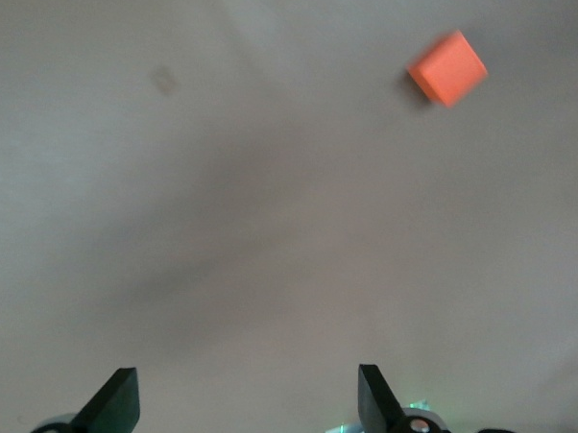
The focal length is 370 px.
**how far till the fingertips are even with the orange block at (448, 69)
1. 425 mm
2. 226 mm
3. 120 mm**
2. 226 mm

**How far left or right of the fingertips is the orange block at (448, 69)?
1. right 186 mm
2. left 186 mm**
1. right 186 mm

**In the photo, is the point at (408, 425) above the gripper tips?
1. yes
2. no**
2. no

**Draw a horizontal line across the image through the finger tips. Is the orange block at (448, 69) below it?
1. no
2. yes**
1. no

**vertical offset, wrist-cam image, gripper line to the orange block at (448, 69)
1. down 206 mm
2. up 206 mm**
2. up 206 mm

